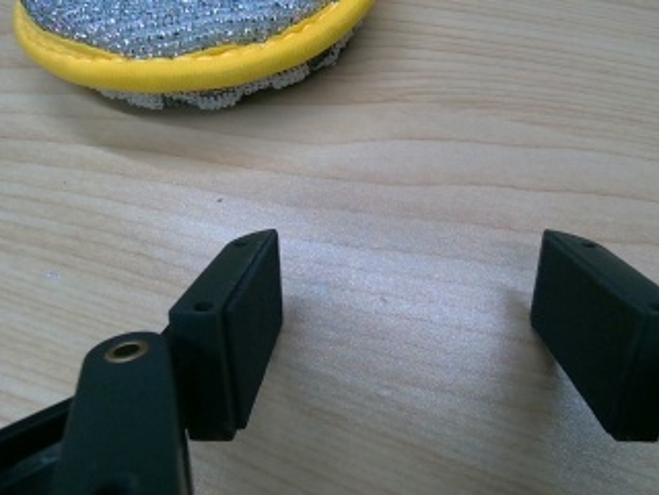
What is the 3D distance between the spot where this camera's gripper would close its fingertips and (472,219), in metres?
0.025

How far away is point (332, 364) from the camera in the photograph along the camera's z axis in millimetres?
104

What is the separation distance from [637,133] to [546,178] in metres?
0.037

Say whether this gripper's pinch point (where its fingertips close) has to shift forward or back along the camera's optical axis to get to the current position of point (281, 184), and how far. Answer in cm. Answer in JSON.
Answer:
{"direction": "forward", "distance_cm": 1.8}

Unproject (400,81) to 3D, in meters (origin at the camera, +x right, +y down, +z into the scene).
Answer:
(0.024, -0.055, 0.146)

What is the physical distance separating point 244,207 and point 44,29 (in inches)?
3.00

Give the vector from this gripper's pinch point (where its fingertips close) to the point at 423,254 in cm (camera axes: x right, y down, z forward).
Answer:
(0.5, -0.5, 0.5)

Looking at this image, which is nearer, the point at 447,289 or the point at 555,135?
the point at 447,289

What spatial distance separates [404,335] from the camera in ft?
0.347

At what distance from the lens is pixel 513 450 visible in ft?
0.301

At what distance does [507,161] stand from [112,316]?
11.4 cm

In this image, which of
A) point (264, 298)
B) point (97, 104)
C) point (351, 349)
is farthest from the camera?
point (97, 104)

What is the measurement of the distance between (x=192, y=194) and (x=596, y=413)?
110 millimetres

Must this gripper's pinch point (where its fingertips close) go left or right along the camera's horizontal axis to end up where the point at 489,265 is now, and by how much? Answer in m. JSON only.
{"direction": "right", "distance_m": 0.022}

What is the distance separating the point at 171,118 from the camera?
145 mm

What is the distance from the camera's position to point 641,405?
2.48 inches

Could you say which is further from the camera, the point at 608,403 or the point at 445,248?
the point at 445,248

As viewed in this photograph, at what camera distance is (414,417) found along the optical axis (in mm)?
97

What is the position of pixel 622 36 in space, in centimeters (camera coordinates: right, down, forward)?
(10.5, -7.6, 15.0)

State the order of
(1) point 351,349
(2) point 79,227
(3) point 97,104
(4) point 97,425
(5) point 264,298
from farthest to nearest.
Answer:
(3) point 97,104, (2) point 79,227, (1) point 351,349, (5) point 264,298, (4) point 97,425

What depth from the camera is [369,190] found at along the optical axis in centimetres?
12.6

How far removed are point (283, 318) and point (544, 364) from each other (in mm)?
63

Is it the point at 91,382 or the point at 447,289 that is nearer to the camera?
the point at 91,382

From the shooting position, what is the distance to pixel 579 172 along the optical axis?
12.4 cm

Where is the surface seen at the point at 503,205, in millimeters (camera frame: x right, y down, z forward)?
(49, -12, 121)

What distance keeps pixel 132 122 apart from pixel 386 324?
101 millimetres

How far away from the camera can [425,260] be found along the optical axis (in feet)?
0.376
